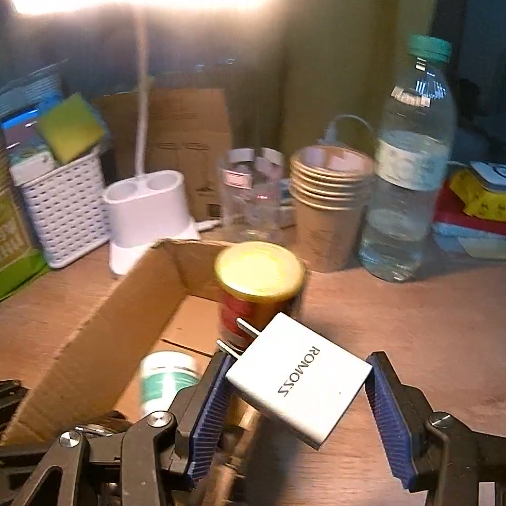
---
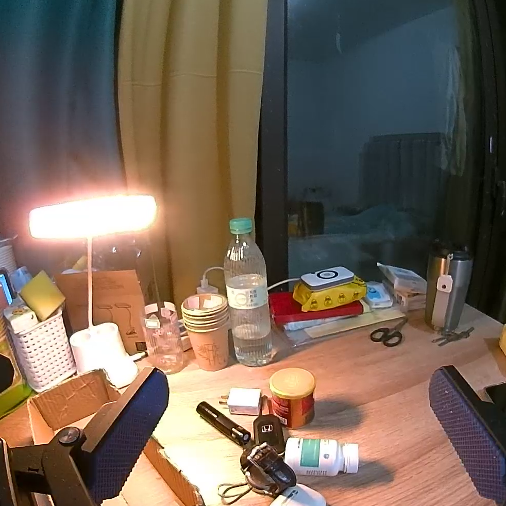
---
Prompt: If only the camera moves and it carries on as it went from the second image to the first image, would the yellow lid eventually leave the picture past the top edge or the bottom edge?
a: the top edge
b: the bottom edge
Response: a

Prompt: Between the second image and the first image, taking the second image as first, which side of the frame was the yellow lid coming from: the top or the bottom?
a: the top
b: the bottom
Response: b

